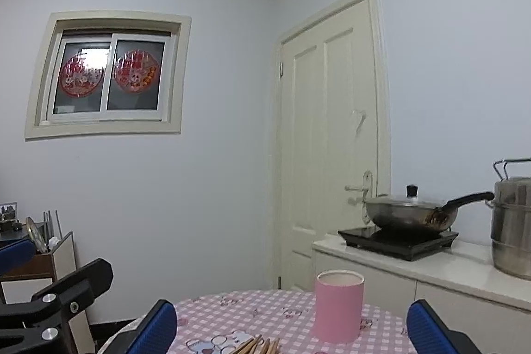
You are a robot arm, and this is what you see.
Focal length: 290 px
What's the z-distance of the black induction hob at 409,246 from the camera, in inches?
About 28 in.

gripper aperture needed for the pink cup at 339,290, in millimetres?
About 76 mm.

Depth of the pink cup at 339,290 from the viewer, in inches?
About 17 in.

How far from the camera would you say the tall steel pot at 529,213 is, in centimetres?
About 48 cm.

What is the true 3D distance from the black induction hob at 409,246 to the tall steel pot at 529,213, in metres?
About 0.33 m.

